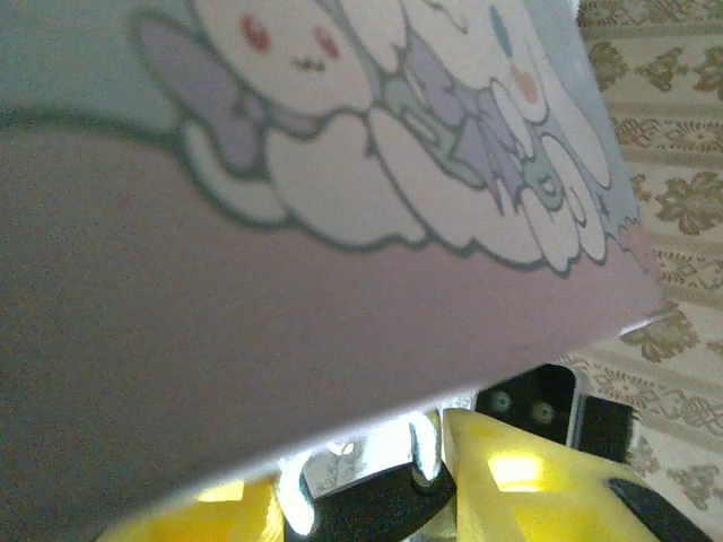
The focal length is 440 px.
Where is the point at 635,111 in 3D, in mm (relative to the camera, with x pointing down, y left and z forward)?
(-184, -310, 500)

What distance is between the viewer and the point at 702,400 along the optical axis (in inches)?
17.57

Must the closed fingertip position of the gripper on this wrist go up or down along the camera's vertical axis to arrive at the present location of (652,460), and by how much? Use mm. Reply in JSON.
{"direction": "down", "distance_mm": 167}

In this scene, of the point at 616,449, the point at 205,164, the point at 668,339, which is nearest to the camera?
the point at 205,164

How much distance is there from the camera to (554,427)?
18.0cm

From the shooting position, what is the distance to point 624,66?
510mm

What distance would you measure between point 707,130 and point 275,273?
578 mm

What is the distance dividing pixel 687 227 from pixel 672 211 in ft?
0.073

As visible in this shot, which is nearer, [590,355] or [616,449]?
[616,449]

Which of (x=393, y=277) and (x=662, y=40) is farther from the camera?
(x=662, y=40)

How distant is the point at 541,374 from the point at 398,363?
159 mm

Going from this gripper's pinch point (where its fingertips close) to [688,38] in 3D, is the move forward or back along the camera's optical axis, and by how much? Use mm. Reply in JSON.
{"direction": "forward", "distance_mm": 384}

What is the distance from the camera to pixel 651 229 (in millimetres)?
482

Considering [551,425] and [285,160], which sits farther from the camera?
[551,425]

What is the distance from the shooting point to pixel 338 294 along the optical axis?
0.051 metres

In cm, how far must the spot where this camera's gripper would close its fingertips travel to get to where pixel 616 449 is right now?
12.7

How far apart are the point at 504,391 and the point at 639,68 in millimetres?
488

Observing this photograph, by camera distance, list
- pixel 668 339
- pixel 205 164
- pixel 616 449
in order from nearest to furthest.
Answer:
pixel 205 164 < pixel 616 449 < pixel 668 339

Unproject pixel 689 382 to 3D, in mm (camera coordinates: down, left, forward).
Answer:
(115, -338, 453)

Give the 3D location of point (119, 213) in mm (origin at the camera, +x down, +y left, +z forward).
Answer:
(-5, 22, 39)

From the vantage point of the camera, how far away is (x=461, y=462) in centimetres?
6.9

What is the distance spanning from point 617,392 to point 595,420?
0.375 m

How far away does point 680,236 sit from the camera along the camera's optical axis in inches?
18.39

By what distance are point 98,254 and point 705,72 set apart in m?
0.616

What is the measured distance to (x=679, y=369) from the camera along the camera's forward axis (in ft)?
1.505

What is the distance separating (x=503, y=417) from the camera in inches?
7.64

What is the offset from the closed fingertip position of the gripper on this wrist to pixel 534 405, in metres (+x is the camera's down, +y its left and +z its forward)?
(0.023, -0.071, 0.094)
